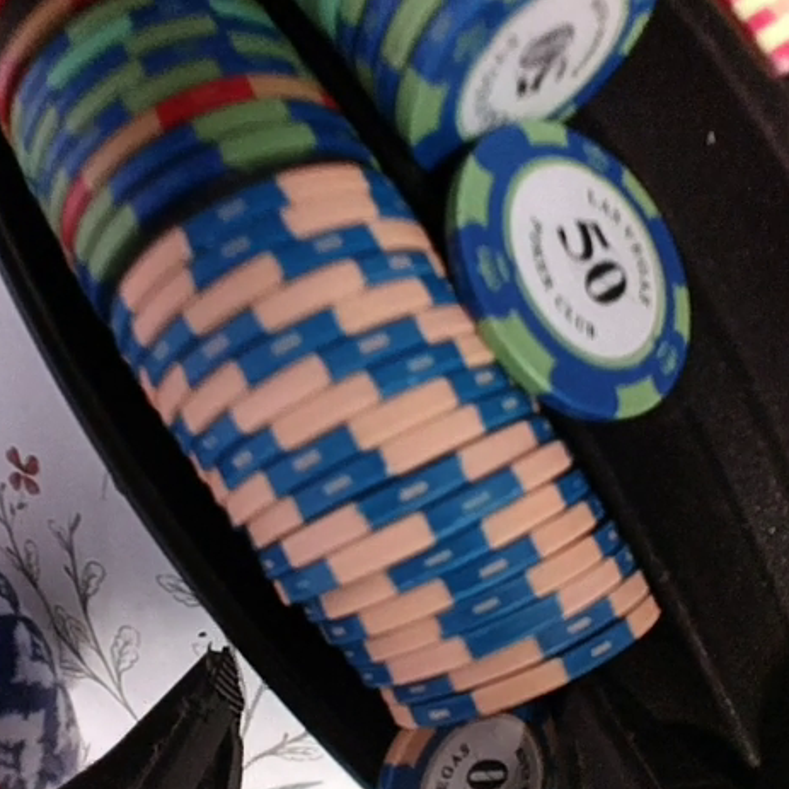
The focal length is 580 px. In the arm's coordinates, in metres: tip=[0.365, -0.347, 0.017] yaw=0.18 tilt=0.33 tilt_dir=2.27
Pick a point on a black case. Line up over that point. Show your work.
Black case: pixel (777, 496)
Spot straight below the gripper: (397, 681)
Offset right in the image ≈ 0.063 m
Offset up in the image ≈ 0.035 m
Image right, in the arm's axes = (cos(yaw), sin(yaw)) = (cos(0.18), sin(0.18)) = (0.984, 0.179)
Image up, in the arm's axes = (-sin(yaw), cos(yaw)) = (-0.179, 0.984)
Move = offset right × image right + offset up × image up = 0.063 × (0.984, 0.179) + 0.035 × (-0.179, 0.984) = (0.056, 0.046) m
Goal = tip + move = (0.365, -0.347) + (0.056, 0.046) = (0.421, -0.301) m
Length of the move = √(0.056² + 0.046²) = 0.072 m
Lined up to begin with (within 0.02 m)? 0.072 ≥ 0.02, so no
